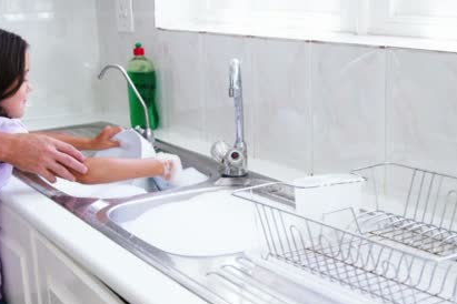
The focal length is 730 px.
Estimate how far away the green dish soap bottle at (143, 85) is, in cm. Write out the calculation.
Endpoints: (138, 43), (144, 128)
Physical size ≈ 25.1 cm
Size in the image = sqrt((144 - 138)^2 + (128 - 43)^2) = 85 px
Distance = focal length * physical size / size in the image = 730 * 25.1 / 85 = 215.6 cm
